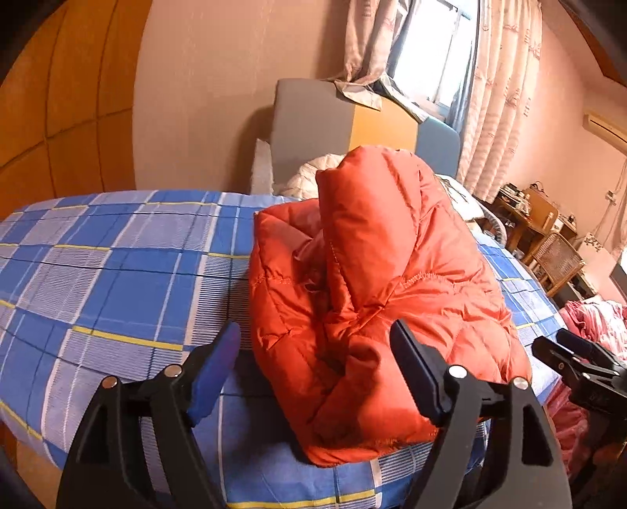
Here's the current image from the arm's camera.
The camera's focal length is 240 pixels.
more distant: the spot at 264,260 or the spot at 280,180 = the spot at 280,180
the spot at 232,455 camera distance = 13.8 cm
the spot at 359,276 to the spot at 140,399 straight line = 13.6 cm
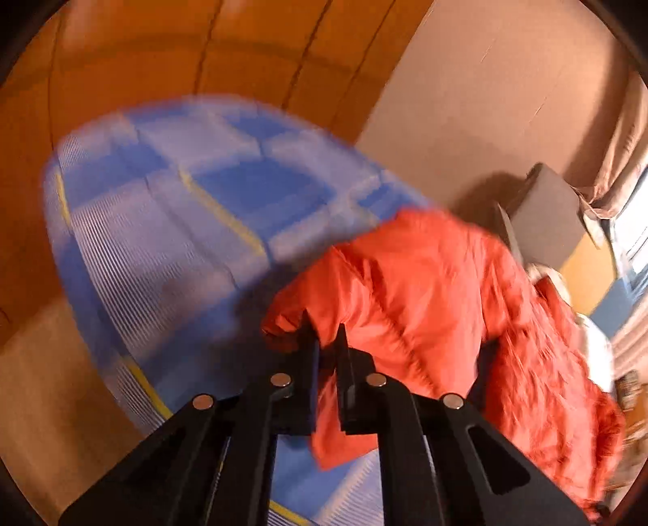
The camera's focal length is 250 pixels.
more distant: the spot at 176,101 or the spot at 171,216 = the spot at 176,101
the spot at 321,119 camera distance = 104.1 cm
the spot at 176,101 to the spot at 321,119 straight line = 75.8 cm
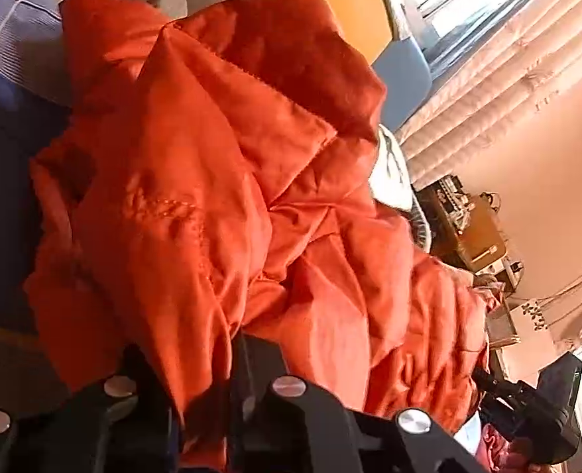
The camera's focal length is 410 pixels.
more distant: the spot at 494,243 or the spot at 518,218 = the spot at 518,218
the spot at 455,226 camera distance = 231.7 cm
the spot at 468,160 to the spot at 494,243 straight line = 69.4 cm
